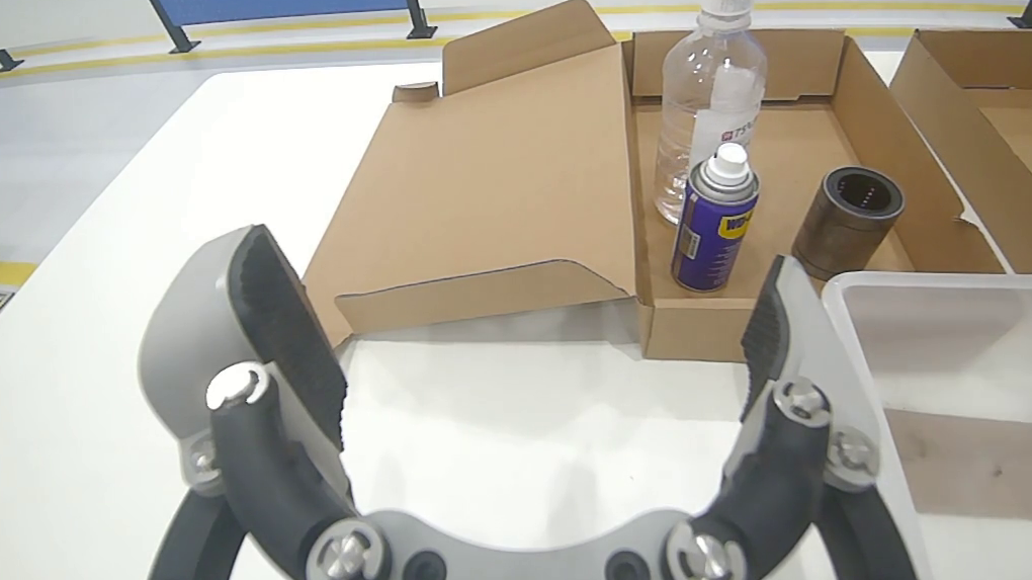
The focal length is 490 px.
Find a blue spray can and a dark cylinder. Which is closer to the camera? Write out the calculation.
Blue spray can: pixel (721, 194), depth ~ 28.9 cm
Dark cylinder: pixel (856, 205), depth ~ 33.2 cm
Comparison: 28.9 < 33.2
Closer to the camera: blue spray can
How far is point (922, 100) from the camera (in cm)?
43.9
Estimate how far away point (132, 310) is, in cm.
40.3
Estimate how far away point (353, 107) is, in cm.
57.8
